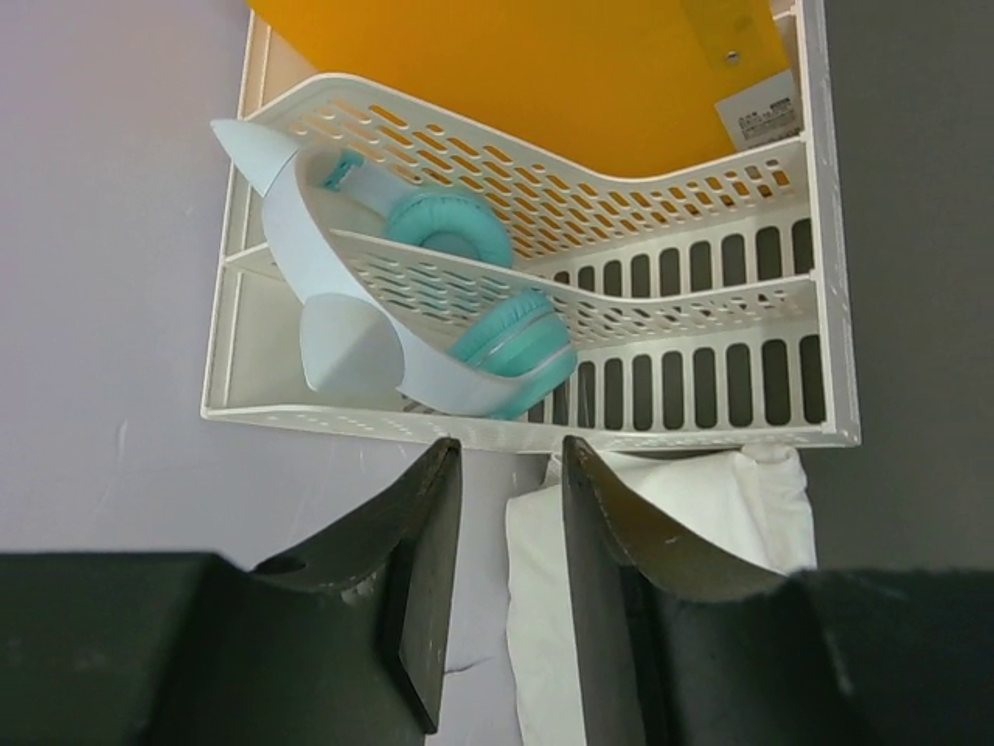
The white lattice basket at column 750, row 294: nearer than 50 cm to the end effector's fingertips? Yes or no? Yes.
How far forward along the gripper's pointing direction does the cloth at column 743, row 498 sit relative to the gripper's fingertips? 10 cm.
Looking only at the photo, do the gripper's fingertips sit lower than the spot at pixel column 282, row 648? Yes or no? No.
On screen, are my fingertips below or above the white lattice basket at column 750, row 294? Below.
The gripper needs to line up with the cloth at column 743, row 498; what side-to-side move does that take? Right: 14 cm.
